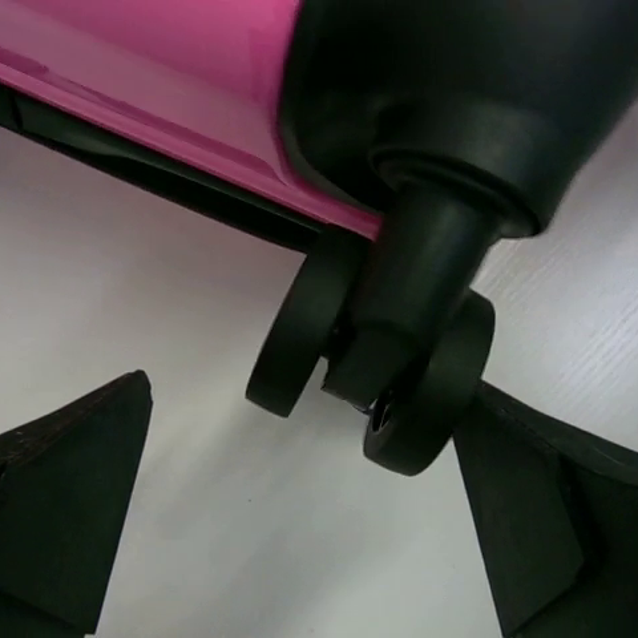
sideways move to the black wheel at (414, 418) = Right by 0.03m.
